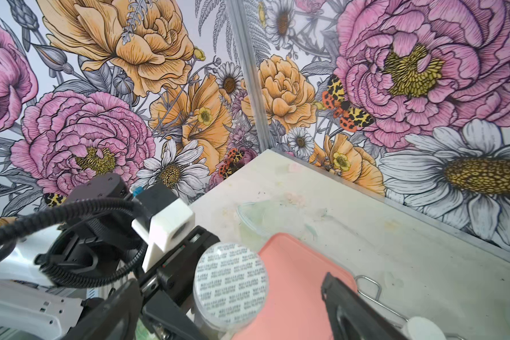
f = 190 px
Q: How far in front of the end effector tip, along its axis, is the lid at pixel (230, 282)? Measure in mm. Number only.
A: 24
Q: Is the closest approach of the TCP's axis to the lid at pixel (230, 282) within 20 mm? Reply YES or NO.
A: NO
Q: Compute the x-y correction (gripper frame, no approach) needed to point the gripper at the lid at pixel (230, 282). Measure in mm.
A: left: 3 / down: 30
